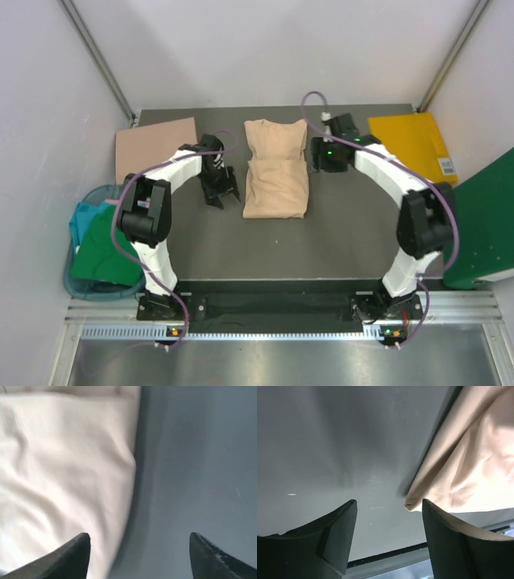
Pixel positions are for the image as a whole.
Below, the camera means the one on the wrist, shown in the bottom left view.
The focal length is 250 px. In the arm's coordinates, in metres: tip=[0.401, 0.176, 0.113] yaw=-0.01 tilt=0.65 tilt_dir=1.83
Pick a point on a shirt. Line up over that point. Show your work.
Shirt: at (38, 489)
Spot straight below the gripper: (161, 499)
Offset right in the image ≈ -0.103 m
Offset up in the image ≈ 0.014 m
Image right, in the arm's axes = (cos(yaw), sin(yaw)) = (cos(-0.01), sin(-0.01)) = (1.000, -0.010)
Image up, in the arm's axes = (-sin(yaw), cos(yaw)) = (0.010, 1.000)
Move = offset right * image right + offset up * image up = -0.103 * (1.000, -0.010) + 0.014 * (0.010, 1.000) = (-0.103, 0.015) m
New position = tip + move = (0.401, 0.176) + (-0.103, 0.015) = (0.298, 0.191) m
Distance to move = sqrt((-0.103)^2 + 0.015^2) = 0.104 m
Lined up before the move (within 0.02 m)? 0.104 >= 0.02, so no
